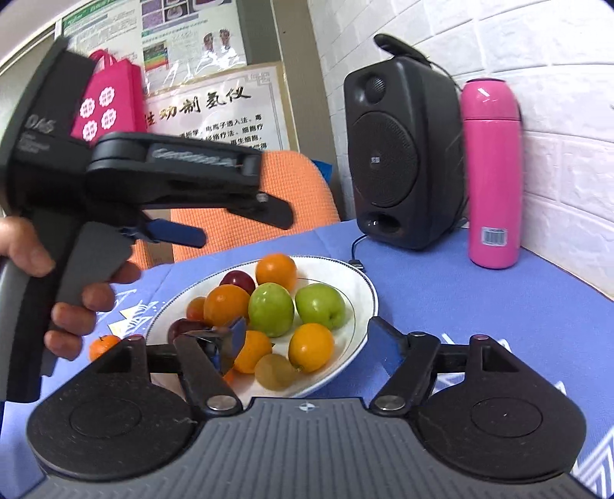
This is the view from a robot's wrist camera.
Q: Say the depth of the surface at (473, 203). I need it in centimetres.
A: about 26.5 cm
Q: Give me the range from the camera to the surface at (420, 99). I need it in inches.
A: about 10.3 in
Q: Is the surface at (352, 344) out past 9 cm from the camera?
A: yes
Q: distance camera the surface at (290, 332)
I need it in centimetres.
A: about 23.7 cm
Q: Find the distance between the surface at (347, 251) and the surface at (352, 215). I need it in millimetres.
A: about 655 mm
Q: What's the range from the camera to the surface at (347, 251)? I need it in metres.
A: about 0.386 m
